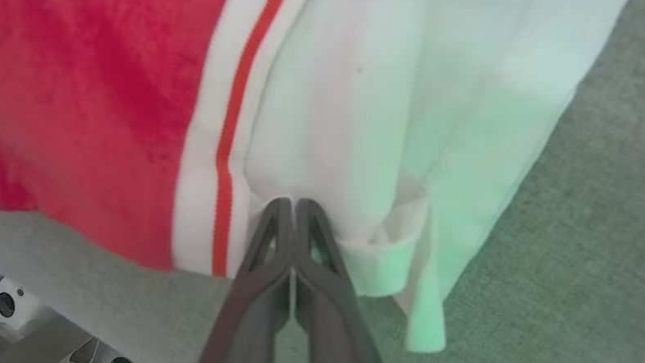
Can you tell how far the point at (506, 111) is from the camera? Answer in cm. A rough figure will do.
9 centimeters
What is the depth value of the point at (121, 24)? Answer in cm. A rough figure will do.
10 centimeters
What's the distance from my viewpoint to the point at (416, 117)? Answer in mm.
93 millimeters
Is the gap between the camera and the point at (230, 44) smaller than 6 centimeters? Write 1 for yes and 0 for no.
0
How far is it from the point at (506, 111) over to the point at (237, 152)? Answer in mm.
62 millimeters
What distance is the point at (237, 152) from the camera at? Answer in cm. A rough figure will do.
10 centimeters
